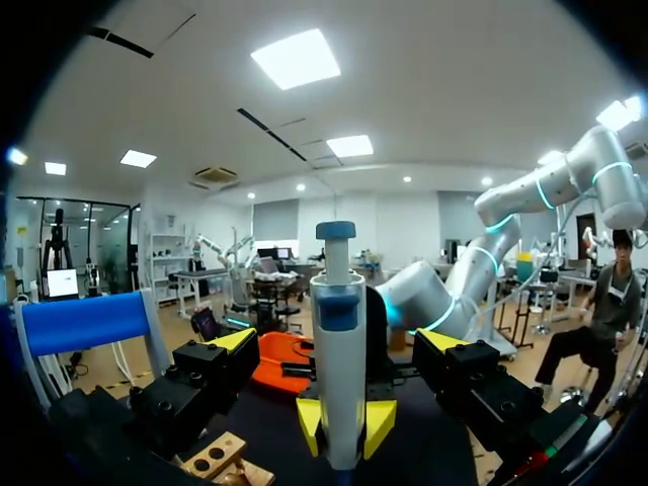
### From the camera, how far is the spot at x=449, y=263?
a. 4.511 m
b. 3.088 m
a

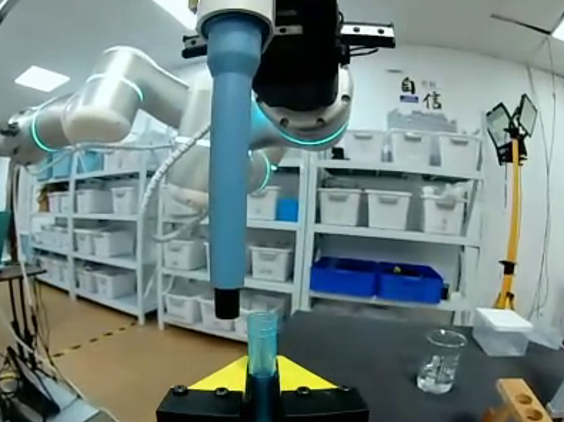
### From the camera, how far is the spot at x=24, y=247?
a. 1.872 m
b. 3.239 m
b

